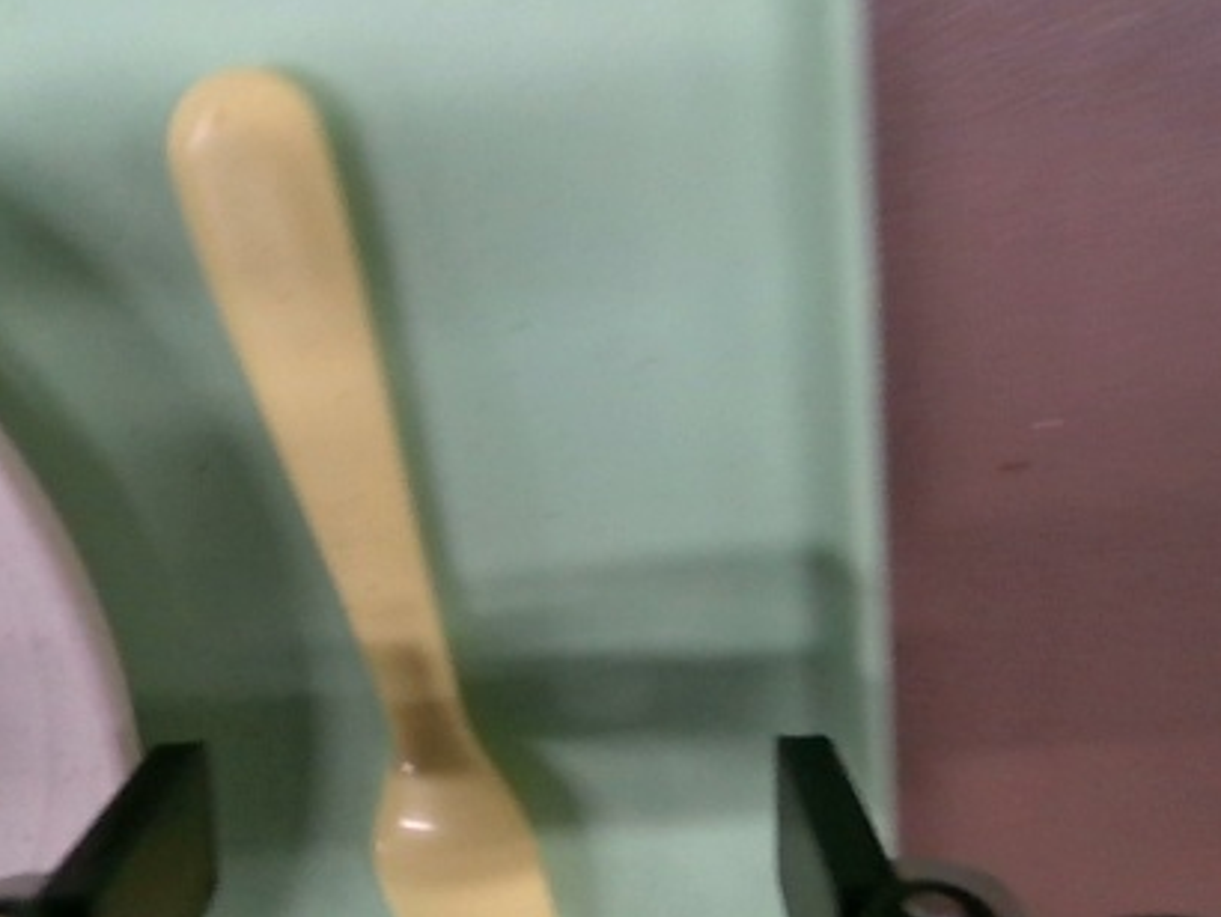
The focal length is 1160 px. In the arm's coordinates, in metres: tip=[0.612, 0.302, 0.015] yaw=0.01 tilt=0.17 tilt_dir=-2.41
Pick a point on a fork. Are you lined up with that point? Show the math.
Fork: at (335, 442)
Going straight down, the gripper lands at: (506, 735)
Gap right in the image ≈ -0.022 m
Gap up in the image ≈ 0.048 m
Image right, in the arm's axes = (cos(yaw), sin(yaw)) = (cos(0.01), sin(0.01)) = (1.000, 0.010)
Image up, in the arm's axes = (-sin(yaw), cos(yaw)) = (-0.010, 1.000)
Move = gap right * image right + gap up * image up = -0.022 * (1.000, 0.010) + 0.048 * (-0.010, 1.000) = (-0.022, 0.048) m
Target = tip + move = (0.612, 0.302) + (-0.022, 0.048) = (0.590, 0.350) m
Distance to move = sqrt((-0.022)^2 + 0.048^2) = 0.053 m
Lined up (within 0.02 m)? 0.053 >= 0.02, so no
